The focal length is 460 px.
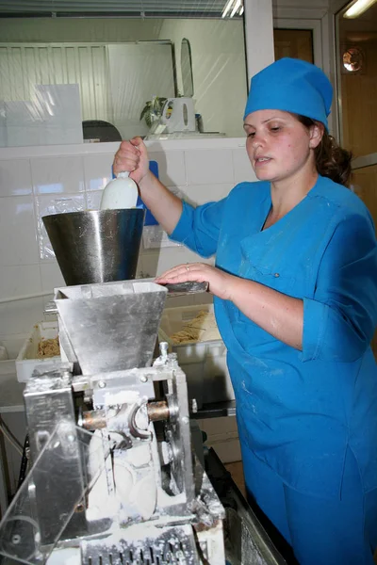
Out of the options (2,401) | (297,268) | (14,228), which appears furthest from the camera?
(14,228)

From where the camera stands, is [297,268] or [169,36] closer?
[297,268]

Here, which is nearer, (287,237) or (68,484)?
(68,484)

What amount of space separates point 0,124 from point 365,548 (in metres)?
2.15

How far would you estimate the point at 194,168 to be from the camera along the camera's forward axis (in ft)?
7.47

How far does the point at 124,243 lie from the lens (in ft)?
3.11

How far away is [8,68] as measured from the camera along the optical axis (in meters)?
2.22

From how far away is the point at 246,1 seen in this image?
228cm

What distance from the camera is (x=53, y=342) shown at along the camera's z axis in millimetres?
1776

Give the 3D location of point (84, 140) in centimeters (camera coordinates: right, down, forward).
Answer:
(-51, -69, 224)

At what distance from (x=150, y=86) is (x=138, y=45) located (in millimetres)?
222

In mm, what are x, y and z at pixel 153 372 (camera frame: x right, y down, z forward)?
(-50, 128, 657)

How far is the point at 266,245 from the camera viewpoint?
42.7 inches

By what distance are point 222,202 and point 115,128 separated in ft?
3.74

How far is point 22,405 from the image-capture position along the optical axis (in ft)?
5.16

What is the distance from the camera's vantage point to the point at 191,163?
89.5 inches

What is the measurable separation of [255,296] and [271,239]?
0.22 meters

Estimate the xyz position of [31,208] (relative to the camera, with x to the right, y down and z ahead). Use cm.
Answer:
(-73, -34, 215)

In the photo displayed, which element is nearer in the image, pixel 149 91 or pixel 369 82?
pixel 149 91

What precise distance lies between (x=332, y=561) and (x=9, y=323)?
1.69 m

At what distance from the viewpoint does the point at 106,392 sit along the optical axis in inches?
25.3

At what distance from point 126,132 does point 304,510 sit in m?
1.98

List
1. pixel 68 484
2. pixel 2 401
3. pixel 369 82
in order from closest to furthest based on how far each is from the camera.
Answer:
pixel 68 484
pixel 2 401
pixel 369 82
